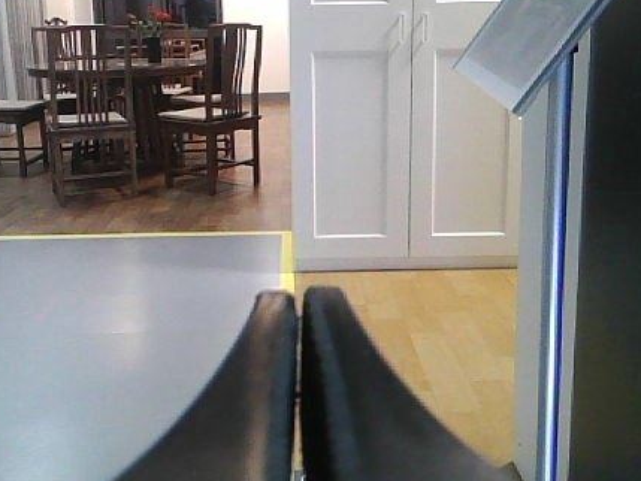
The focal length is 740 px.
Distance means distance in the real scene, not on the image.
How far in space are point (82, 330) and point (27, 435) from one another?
0.623 metres

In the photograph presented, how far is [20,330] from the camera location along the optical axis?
2.562 meters

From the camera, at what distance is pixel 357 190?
9.437ft

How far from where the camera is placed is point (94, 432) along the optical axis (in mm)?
1943

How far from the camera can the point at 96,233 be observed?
3594mm

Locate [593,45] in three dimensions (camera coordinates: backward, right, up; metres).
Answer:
(-1.078, 0.404, 0.288)

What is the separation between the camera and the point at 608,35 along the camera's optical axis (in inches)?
40.37

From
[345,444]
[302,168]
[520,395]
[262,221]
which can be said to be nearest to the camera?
[345,444]

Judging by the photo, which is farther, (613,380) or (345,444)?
(613,380)

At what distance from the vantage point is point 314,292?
11.6 centimetres

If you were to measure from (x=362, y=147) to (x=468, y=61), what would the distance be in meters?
1.957

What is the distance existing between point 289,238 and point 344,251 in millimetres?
463

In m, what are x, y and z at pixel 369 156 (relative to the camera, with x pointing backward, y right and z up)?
(-2.836, 0.191, 0.325)

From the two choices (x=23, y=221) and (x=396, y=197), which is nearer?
(x=396, y=197)

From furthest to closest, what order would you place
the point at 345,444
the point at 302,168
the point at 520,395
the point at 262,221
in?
the point at 262,221, the point at 302,168, the point at 520,395, the point at 345,444

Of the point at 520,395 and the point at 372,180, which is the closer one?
the point at 520,395

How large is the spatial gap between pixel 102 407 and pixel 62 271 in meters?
1.227

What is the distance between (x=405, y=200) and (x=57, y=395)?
4.728ft

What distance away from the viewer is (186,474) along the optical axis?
2.75 inches

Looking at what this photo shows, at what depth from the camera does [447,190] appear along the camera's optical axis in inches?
112.89

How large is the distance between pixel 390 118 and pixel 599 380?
1780 mm

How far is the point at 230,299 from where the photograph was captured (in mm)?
2704

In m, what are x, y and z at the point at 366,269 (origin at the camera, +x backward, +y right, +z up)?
(-2.960, 0.184, -0.118)
